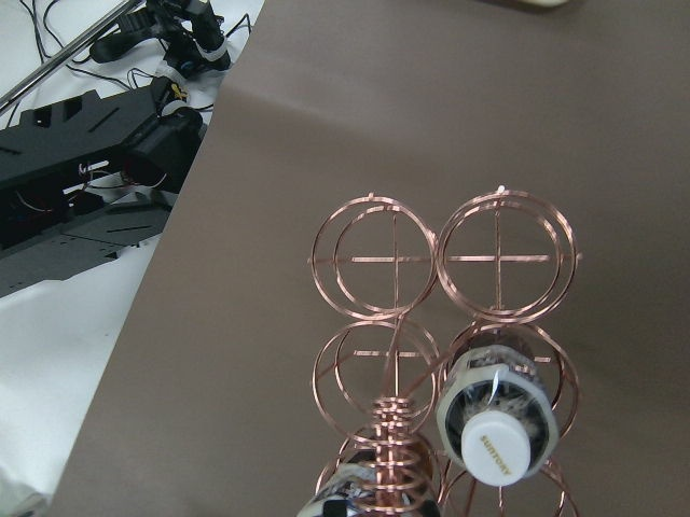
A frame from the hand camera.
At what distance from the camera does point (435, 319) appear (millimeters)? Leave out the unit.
526
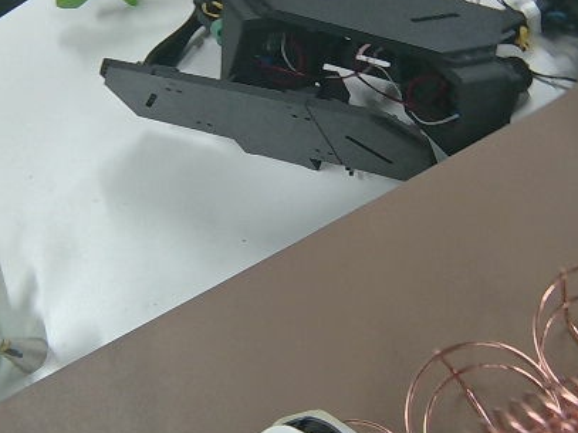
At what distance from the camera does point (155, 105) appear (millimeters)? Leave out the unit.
748
